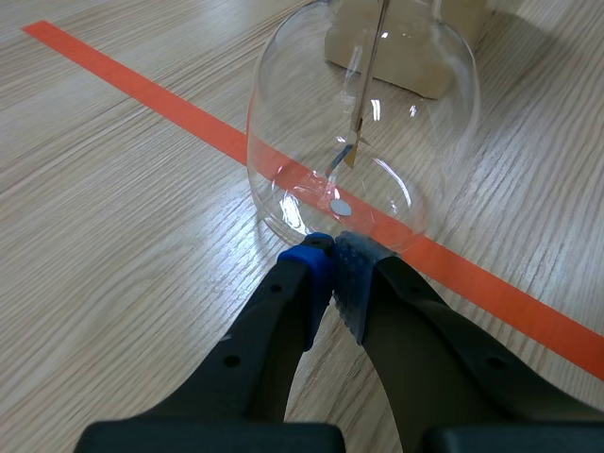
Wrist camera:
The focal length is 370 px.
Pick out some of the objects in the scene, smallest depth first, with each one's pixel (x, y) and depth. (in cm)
1. red tape strip: [562, 334], 16.1 cm
2. small grey disc: [339, 207], 18.5 cm

